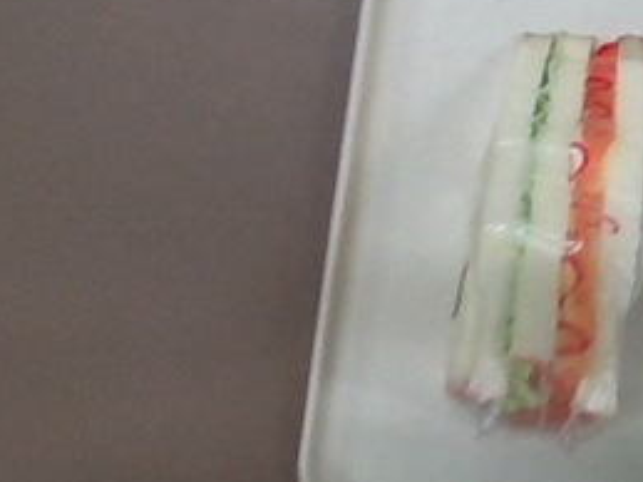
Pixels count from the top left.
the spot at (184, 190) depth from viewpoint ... 0.386 metres.
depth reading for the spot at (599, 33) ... 0.336 metres.
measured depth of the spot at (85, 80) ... 0.389 metres.
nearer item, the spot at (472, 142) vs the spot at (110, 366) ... The spot at (472, 142).
